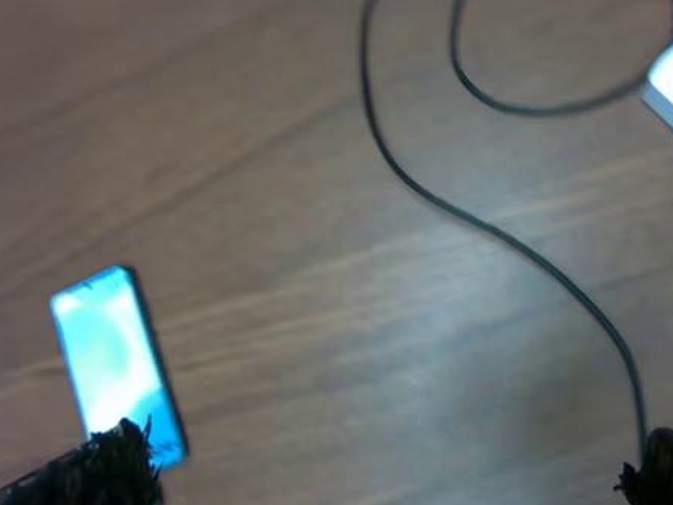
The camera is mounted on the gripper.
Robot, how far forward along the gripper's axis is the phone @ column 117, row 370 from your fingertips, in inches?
About 10 in.
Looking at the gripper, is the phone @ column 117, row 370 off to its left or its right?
Left.
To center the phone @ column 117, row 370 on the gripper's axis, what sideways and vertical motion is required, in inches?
Left 9 in, down 6 in.
